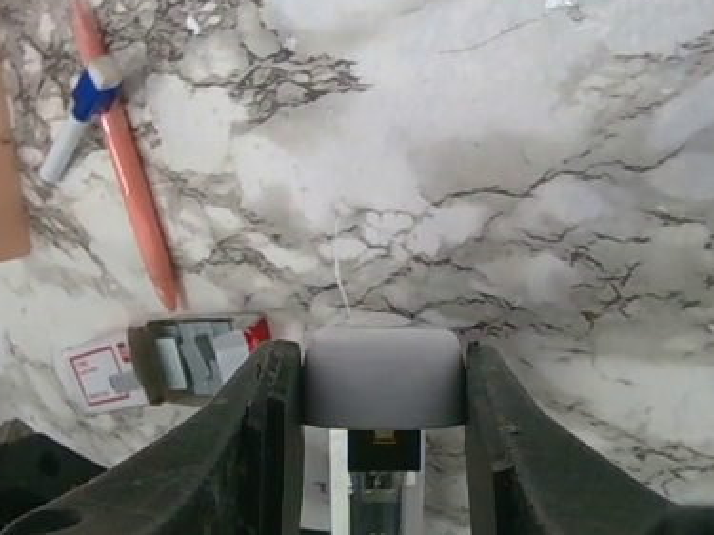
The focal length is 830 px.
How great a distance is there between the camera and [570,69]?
226 millimetres

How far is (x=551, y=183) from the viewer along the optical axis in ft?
0.787

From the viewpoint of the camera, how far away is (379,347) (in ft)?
0.486

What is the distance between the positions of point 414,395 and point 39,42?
13.31 inches

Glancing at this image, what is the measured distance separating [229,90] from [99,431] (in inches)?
9.26

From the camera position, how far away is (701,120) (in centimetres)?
20.5

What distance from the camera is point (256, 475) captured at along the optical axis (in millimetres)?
109

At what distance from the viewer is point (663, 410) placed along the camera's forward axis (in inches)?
9.18

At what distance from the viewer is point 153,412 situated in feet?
1.393

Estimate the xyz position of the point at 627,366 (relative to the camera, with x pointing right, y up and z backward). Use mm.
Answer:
(80, -29, -238)

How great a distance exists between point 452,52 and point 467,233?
5.7 cm

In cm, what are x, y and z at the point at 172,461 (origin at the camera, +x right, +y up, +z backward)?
(-2.0, -2.1, -9.2)

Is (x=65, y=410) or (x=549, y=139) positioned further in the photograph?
(x=65, y=410)

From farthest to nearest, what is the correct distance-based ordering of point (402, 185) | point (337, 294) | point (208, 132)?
point (208, 132) > point (337, 294) > point (402, 185)

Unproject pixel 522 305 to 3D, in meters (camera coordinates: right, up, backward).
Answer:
(0.052, -0.012, -0.257)

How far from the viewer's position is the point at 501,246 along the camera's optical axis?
0.843 ft

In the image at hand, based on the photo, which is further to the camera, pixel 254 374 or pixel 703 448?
pixel 703 448

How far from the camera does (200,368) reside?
14.64 inches

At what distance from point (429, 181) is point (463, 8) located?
5.6 cm

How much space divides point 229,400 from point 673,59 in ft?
0.504

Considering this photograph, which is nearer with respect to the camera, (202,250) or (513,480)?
(513,480)

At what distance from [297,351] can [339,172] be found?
0.161 metres

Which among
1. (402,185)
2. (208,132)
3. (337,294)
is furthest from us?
(208,132)
